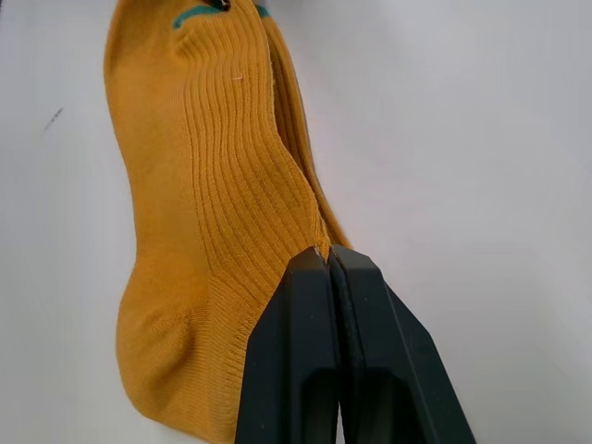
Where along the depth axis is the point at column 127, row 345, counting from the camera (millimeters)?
124

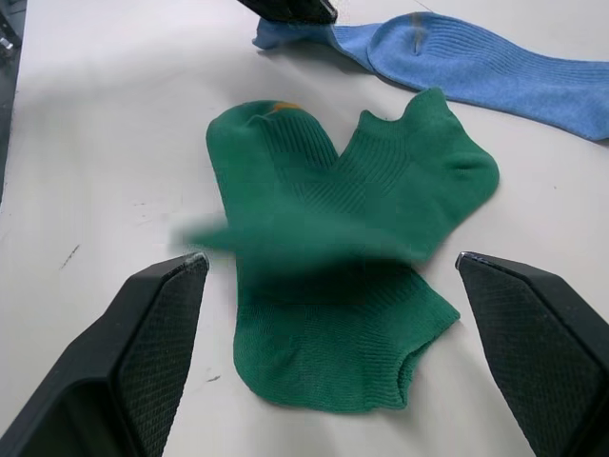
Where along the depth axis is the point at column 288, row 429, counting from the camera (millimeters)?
140

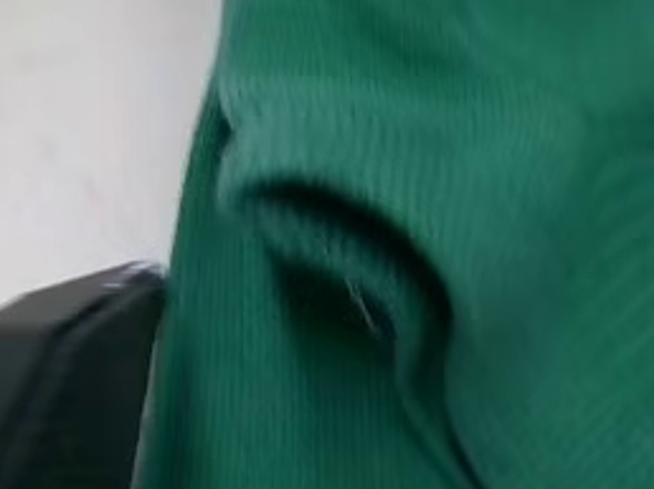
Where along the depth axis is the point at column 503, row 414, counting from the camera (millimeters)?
109

